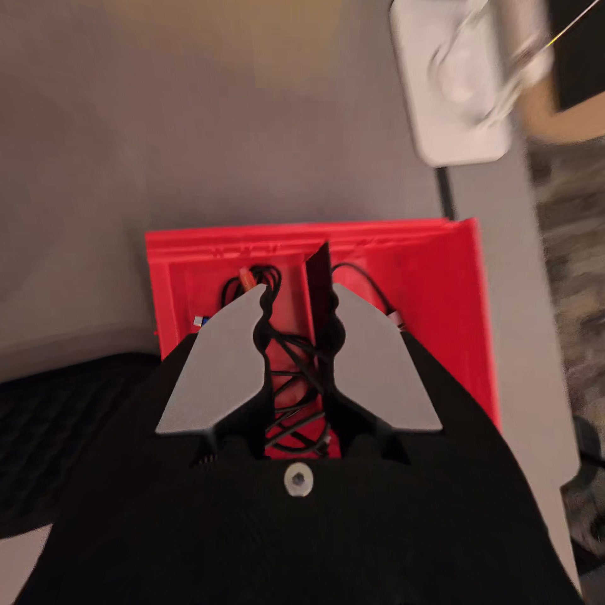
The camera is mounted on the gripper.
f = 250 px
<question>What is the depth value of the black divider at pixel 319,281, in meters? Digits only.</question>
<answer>0.255</answer>
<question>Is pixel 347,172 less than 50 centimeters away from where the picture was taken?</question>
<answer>Yes.</answer>
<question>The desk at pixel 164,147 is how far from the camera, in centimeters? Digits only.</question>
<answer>26.2</answer>
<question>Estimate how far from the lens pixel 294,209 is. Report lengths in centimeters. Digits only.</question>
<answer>29.9</answer>
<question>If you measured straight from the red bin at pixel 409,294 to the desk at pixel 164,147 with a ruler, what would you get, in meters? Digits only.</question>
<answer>0.323</answer>
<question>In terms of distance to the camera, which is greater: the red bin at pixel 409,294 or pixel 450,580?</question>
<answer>red bin at pixel 409,294</answer>
